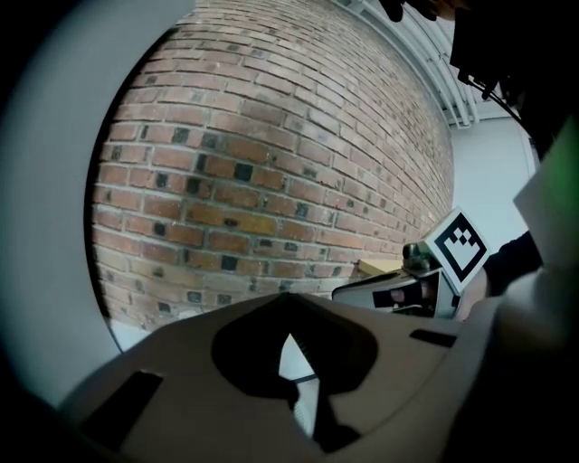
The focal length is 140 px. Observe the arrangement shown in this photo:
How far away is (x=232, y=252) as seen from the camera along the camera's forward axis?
34.1cm

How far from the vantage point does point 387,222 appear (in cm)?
53.4

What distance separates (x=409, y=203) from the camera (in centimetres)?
58.8

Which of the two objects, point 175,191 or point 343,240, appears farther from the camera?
point 343,240

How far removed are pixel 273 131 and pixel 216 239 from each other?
31.9 cm

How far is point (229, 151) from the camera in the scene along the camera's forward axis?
0.29m

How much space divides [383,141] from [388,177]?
0.522 ft

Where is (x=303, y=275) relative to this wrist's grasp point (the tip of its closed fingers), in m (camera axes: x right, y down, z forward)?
(0.043, 0.098, 0.317)

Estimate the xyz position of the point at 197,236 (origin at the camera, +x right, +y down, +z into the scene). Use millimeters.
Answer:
(-224, 19, 303)

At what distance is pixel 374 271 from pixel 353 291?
37.6 centimetres

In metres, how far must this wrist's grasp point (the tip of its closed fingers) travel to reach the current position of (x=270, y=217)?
0.27

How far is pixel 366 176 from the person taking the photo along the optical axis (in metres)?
0.45

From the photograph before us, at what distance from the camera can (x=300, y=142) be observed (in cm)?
34.6

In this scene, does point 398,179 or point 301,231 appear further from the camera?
point 398,179

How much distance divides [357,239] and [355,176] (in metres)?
0.23

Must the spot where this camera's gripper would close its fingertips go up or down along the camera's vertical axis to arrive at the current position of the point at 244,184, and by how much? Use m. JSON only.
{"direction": "up", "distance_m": 0.163}

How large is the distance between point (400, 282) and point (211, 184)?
38.7 cm

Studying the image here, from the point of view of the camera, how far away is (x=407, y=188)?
561 millimetres

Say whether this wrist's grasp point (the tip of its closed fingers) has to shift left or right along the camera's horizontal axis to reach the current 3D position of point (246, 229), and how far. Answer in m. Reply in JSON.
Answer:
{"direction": "left", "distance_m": 0.114}

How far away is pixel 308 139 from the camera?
0.35 m

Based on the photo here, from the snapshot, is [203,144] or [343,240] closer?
[203,144]

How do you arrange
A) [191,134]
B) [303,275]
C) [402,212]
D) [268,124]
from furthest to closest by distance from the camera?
[402,212] → [303,275] → [268,124] → [191,134]

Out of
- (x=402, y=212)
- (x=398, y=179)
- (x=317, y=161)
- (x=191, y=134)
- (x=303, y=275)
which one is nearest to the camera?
(x=191, y=134)

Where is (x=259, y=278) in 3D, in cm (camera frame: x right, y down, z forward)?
(-8.3, 14.6, 37.8)

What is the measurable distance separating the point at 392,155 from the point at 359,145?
22.6 centimetres

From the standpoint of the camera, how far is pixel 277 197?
1.162ft

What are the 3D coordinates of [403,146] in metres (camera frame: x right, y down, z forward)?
(0.585, -0.418, 0.508)
